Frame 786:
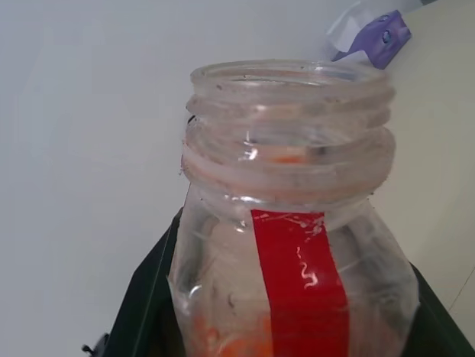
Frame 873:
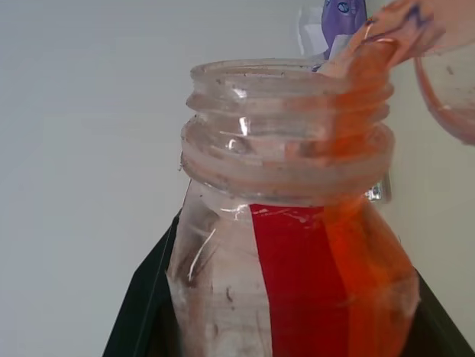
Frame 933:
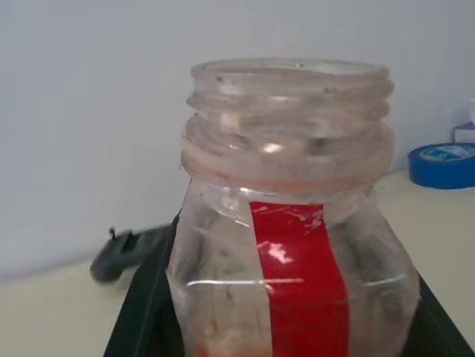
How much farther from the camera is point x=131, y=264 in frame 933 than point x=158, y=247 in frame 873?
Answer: 33.1 cm.
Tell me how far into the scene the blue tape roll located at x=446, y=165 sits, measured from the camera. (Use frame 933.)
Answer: 50.0 cm.
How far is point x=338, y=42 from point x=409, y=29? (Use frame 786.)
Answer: 14.1 cm.
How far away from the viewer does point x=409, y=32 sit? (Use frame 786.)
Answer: 59.1 cm.
